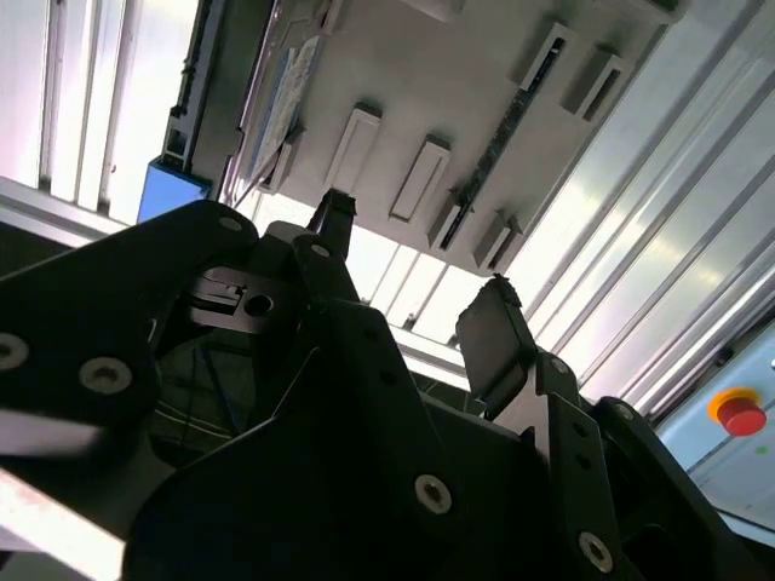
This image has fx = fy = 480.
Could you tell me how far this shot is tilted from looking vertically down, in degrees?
31
